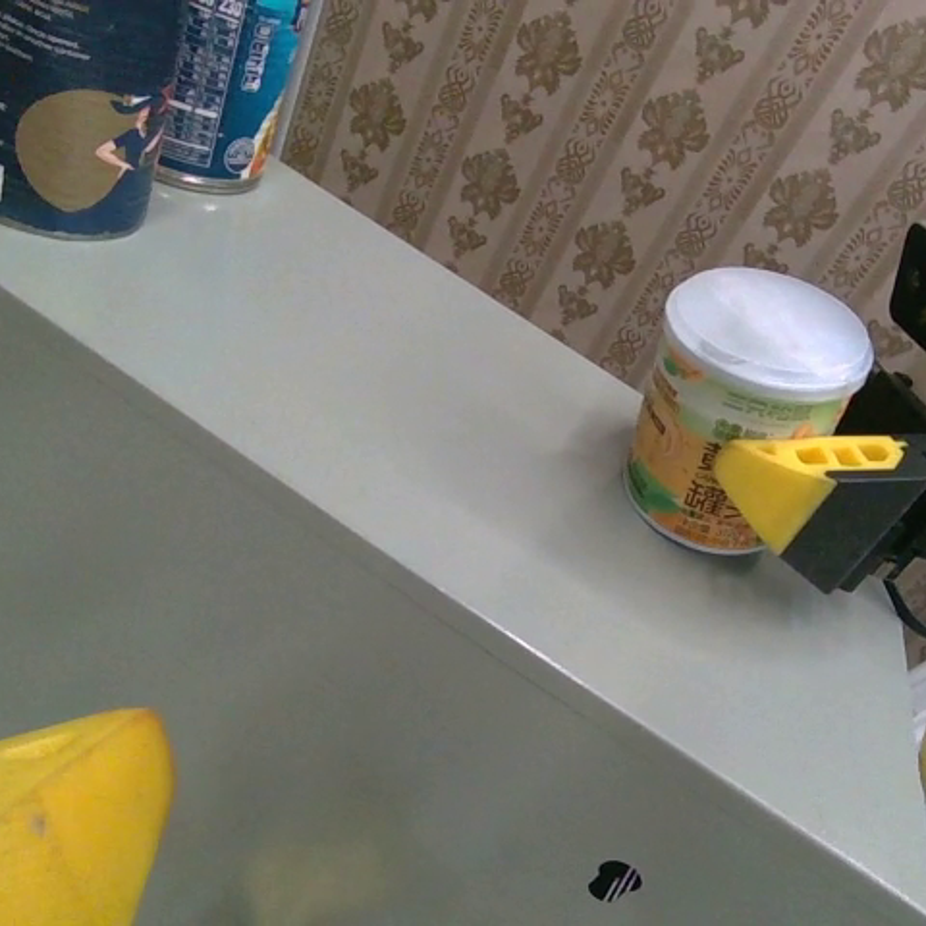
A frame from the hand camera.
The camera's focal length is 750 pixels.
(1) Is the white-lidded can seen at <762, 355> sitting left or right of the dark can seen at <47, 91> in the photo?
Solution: right
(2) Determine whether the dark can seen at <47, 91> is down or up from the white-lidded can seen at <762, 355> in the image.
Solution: up
